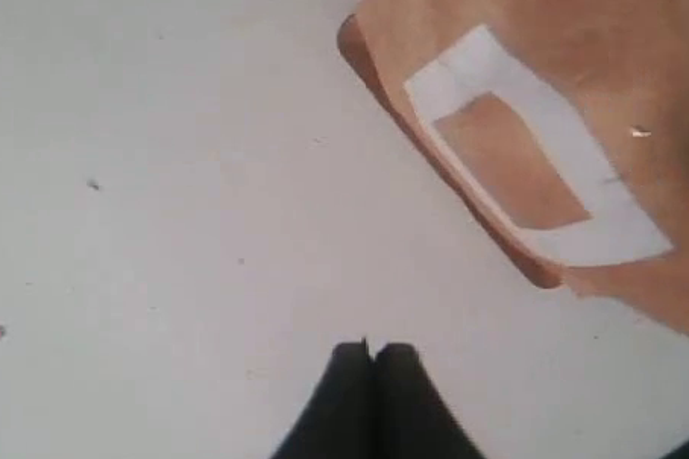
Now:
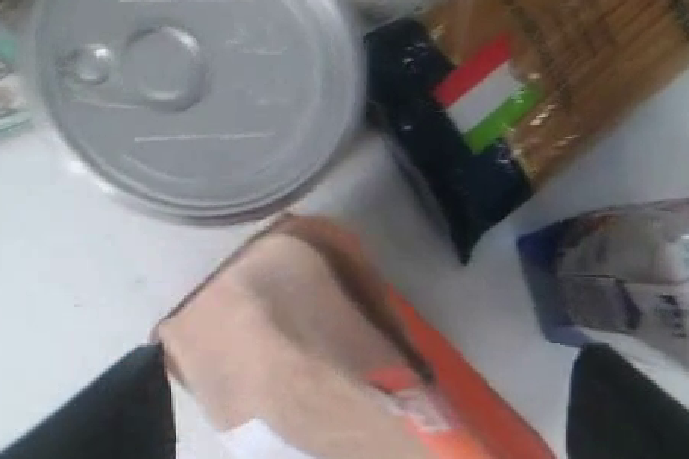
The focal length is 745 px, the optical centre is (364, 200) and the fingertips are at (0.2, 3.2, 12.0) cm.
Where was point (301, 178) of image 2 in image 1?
out of view
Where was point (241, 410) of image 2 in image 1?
[462, 17]
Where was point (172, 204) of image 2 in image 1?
out of view
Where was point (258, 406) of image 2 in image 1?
[486, 4]
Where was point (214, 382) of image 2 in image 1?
out of view
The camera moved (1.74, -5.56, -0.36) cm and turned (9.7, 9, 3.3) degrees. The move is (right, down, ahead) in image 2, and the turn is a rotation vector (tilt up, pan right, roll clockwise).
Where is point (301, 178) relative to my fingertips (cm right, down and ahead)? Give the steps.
Same point in image 1: out of view, so can't triangulate
Estimated depth: about 17.4 cm
Right of the camera = (x - centre x) * depth / focal length = (301 - 364) * 17.4 / 745 = -1.5 cm
Down from the camera = (y - centre y) * depth / focal length = (178 - 200) * 17.4 / 745 = -0.5 cm
Offset = (right, down, depth) - fingertips = (-1.5, -0.5, 17.4) - (0.2, 3.2, 12.0) = (-1.7, -3.7, 5.4) cm
Between the fingers? no
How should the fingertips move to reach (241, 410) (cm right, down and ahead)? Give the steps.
Same point in image 1: (462, 17)
Lens distortion: small
With the camera's turn undone = (462, 17) rotated by (-9.7, -9, -3.3) degrees = (336, 146)
Parallax in y = 146 - 410 = -264 px
Pixels from centre = 146 - 200 = -54 px
Depth = (focal length * move down - pixels from centre * move ahead) / parallax = (745 * (-5.56) - (-54) * (-0.36)) / (-264) = (-4142.2 - 19.44) / (-264) = -4161.64 / (-264) = 15.8 cm
Right of the camera = (x - centre x) * depth / focal length = (241 - 364) * 15.8 / 745 = -2.6 cm
Down from the camera = (y - centre y) * depth / focal length = (410 - 200) * 15.8 / 745 = 4.5 cm
Offset = (right, down, depth) - fingertips = (-2.6, 4.5, 15.8) - (0.2, 3.2, 12.0) = (-2.8, 1.3, 3.8) cm
Between the fingers? no
